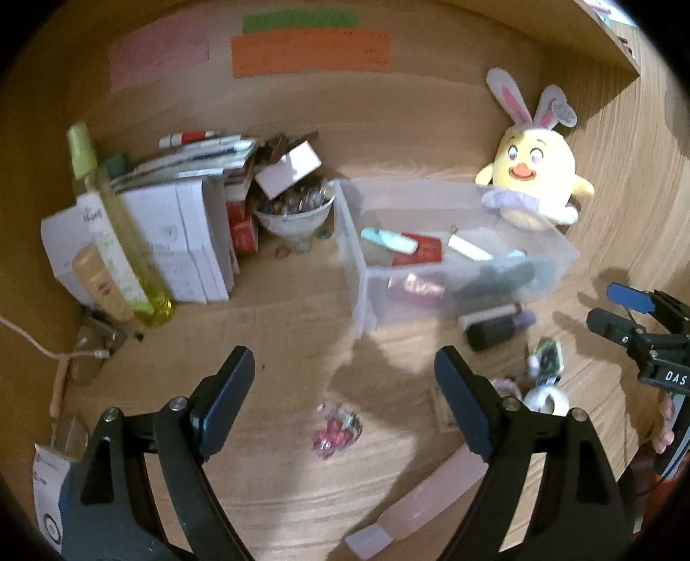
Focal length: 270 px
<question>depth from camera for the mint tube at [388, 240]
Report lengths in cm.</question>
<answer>around 30.5 cm</answer>
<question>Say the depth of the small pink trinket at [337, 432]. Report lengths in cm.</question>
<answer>around 16.8 cm</answer>
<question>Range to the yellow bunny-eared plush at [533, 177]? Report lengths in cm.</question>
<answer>around 29.9 cm</answer>
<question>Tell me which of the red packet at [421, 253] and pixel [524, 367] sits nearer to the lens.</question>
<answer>pixel [524, 367]</answer>
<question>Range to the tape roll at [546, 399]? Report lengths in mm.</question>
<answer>around 141 mm</answer>
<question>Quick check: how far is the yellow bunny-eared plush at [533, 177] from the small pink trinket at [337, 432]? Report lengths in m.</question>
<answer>around 0.408 m</answer>
